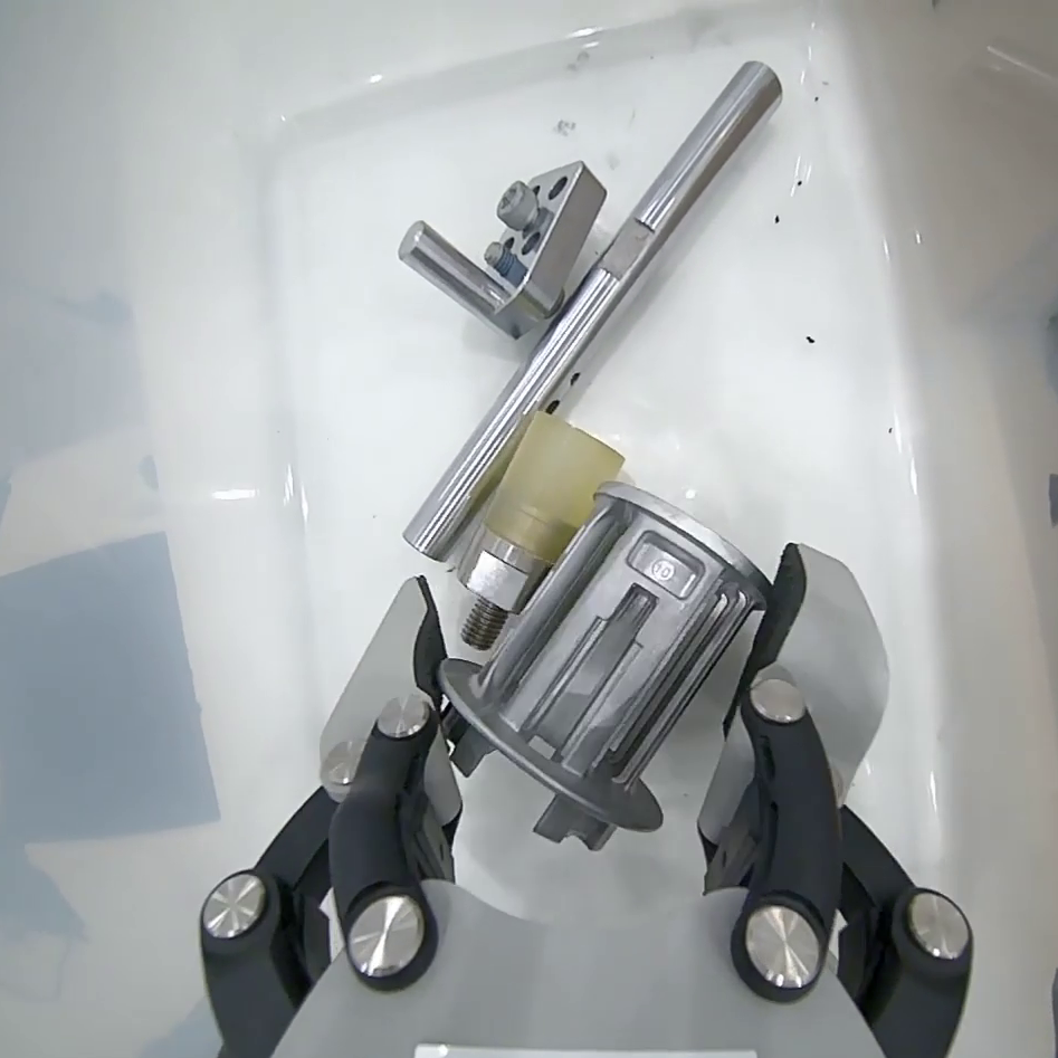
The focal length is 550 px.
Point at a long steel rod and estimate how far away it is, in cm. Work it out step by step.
Position in the image: (753, 92)
Edge pixels: (420, 552), (769, 68)
Apparent span = √((769 − 420)² + (552 − 68)²) = 597 px
True span ≈ 15.3 cm
Depth = focal length × true span ÷ apparent span = 550 × 15.3 ÷ 597 = 14.1 cm
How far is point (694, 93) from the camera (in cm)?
14.2
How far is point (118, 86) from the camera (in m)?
0.173
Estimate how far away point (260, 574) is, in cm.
16.3
